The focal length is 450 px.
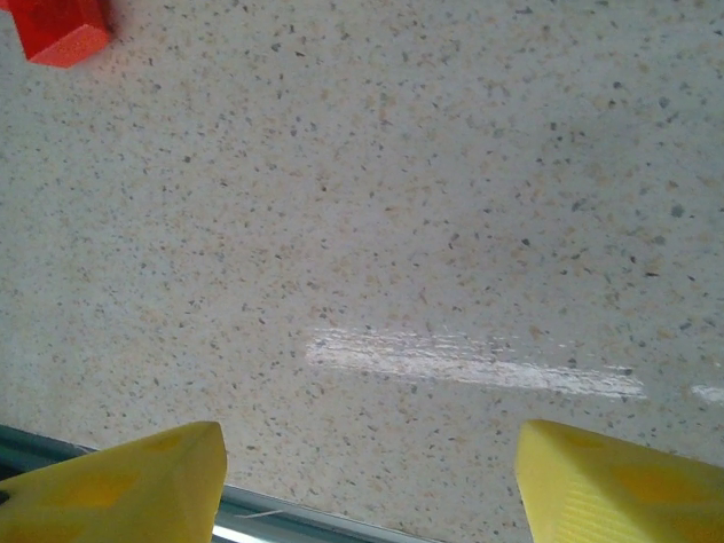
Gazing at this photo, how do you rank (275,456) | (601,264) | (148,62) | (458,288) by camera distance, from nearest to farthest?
(601,264)
(458,288)
(148,62)
(275,456)

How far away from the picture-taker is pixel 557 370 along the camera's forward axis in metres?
0.168

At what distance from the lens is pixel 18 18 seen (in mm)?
210

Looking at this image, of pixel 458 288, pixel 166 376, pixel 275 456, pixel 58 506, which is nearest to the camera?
pixel 58 506

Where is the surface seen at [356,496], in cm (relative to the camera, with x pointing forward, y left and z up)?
(22.5, 0.3, -11.4)

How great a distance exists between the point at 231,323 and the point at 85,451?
0.639 ft

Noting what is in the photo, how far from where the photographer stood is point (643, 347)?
15.4cm

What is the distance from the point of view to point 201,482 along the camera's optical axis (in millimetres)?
81

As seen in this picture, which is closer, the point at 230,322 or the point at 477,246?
the point at 477,246

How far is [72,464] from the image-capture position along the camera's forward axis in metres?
0.070

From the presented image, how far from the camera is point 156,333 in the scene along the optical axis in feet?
0.850

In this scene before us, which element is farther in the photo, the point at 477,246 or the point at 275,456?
the point at 275,456

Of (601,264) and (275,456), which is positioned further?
(275,456)

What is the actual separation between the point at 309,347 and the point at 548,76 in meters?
0.149

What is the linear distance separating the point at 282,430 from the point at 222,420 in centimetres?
4.1

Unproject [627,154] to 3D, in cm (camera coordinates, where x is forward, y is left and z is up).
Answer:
(14.3, -8.5, 3.8)

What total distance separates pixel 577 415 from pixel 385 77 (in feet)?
0.485

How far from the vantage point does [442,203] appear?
0.564ft

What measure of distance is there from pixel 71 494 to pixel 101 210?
0.737ft

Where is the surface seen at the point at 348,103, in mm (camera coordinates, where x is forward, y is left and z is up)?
(178, 5, 66)

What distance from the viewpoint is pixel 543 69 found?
147 millimetres

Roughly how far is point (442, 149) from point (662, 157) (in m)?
0.071

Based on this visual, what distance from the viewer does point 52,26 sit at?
0.203m
